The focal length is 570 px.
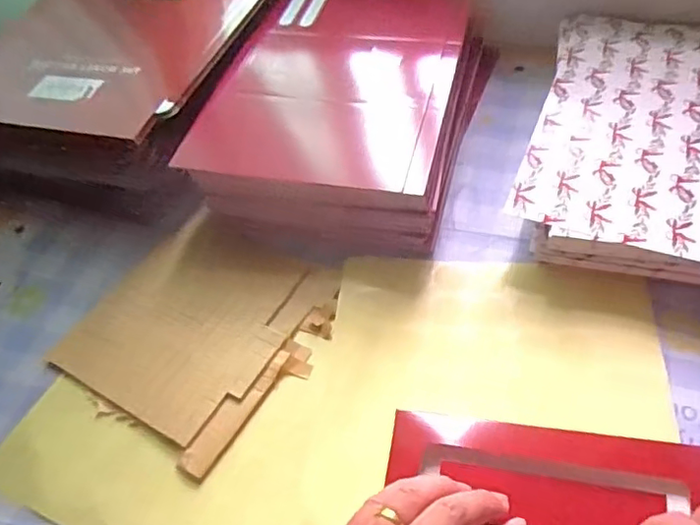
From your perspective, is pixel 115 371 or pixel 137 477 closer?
pixel 137 477

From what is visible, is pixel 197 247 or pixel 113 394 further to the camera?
pixel 197 247

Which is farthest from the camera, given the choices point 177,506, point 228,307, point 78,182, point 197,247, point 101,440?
point 78,182

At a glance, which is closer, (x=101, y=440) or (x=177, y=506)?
(x=177, y=506)

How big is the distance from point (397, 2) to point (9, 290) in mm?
443

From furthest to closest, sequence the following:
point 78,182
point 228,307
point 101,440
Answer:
point 78,182 → point 228,307 → point 101,440

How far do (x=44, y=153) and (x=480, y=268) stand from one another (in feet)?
1.269

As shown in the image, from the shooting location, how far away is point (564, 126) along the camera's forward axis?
16.92 inches

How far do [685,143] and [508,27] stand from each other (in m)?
0.231

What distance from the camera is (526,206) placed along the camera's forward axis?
0.386 metres

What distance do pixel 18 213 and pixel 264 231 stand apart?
8.85 inches

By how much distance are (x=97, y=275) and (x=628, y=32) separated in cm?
49.1

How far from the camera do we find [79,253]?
47.8 centimetres

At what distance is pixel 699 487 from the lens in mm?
294

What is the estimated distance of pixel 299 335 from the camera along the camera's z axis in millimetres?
401

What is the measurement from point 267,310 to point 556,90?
289 mm

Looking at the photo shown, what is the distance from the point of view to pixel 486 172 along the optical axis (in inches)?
18.36

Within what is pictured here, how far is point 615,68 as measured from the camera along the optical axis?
463 mm

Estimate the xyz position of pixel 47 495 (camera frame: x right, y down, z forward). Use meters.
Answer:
(-0.181, 0.141, 0.362)

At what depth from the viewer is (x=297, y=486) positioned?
1.111 ft

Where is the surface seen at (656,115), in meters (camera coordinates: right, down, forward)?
(0.238, -0.114, 0.425)

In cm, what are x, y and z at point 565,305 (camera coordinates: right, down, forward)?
(15.0, 3.0, 38.4)

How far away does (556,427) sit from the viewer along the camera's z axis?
339 mm
